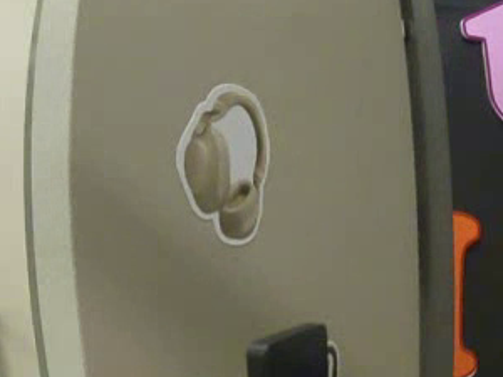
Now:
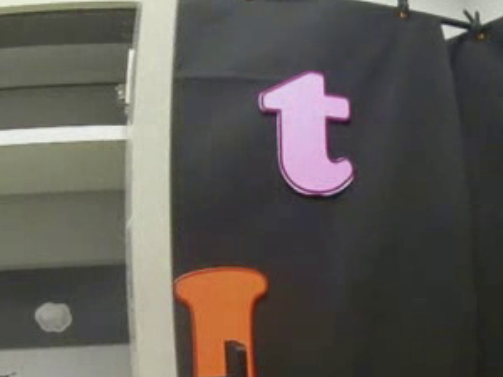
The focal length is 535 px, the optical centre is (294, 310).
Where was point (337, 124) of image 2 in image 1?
out of view
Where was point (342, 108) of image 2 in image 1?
out of view
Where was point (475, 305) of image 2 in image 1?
out of view
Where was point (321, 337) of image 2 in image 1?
out of view
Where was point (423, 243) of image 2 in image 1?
out of view
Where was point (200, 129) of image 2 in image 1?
hidden
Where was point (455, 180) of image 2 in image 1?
out of view
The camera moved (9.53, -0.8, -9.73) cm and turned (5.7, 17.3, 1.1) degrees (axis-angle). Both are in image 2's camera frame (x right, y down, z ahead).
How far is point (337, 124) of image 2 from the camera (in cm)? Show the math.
In image 1: out of view, so can't triangulate
Estimated depth ≈ 104.5 cm
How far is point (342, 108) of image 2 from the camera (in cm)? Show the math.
In image 1: out of view, so can't triangulate
Estimated depth ≈ 104.2 cm
